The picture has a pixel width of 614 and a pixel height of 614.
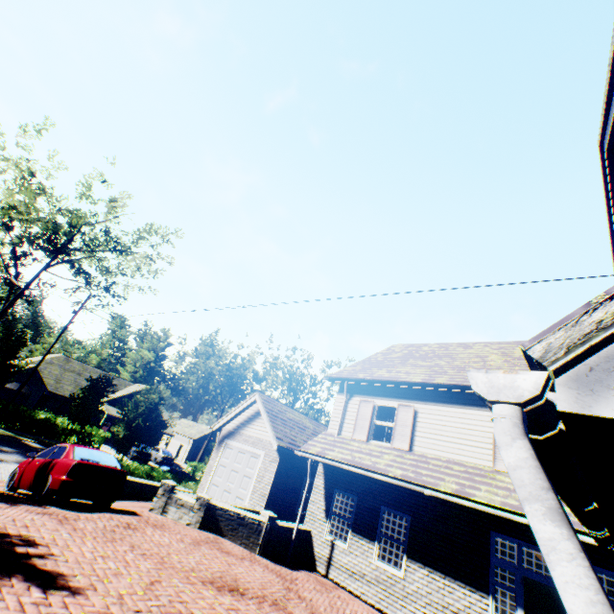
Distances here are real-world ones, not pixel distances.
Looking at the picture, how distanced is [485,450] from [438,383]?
8.25 feet

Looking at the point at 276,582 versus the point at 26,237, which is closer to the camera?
the point at 276,582

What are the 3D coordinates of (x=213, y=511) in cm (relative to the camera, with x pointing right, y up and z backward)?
(-307, -672, -1008)

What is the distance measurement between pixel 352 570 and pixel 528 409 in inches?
476

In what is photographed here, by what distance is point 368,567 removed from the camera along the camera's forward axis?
9.77m

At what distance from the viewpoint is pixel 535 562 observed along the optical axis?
14367mm

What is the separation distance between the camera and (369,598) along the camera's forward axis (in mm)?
9328

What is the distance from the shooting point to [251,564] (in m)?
8.55

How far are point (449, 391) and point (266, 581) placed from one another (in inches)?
317

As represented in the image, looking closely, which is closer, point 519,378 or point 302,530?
point 519,378

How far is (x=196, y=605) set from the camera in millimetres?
5441

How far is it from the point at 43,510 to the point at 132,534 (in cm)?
222

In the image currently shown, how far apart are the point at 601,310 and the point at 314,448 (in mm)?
12388

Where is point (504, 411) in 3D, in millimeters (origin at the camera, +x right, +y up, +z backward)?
(752, -397, -1171)

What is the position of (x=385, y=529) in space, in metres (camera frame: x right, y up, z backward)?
(2.65, -7.52, -10.39)

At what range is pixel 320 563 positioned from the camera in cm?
1071

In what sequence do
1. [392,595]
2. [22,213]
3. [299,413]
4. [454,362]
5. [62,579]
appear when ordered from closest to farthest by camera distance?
1. [62,579]
2. [392,595]
3. [454,362]
4. [299,413]
5. [22,213]

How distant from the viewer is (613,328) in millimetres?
1069

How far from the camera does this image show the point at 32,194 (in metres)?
26.6

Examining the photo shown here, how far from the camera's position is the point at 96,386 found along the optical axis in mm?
27266

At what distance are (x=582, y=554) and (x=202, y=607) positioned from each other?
7.04m

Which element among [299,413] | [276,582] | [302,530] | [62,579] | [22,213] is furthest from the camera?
[22,213]

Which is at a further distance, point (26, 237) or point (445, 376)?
point (26, 237)
